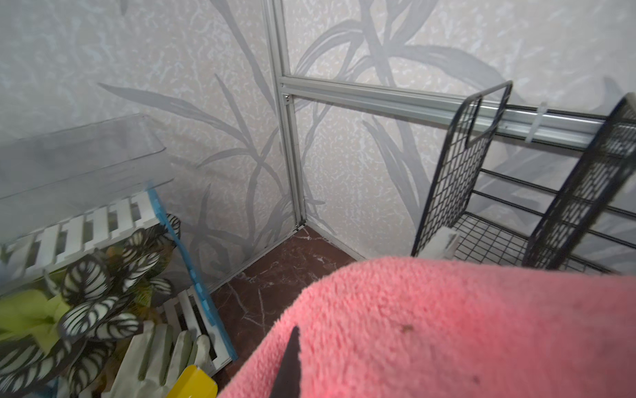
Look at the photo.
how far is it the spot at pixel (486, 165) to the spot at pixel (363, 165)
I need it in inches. Approx. 8.8 inches
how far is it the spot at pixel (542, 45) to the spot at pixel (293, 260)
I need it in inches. Approx. 22.7 inches
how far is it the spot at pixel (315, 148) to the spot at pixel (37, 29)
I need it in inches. Approx. 19.0 inches
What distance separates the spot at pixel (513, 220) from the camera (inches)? Approx. 13.8 inches
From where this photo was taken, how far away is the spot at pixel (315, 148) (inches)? Approx. 23.6 inches
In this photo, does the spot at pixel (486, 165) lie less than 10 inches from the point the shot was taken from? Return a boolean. False
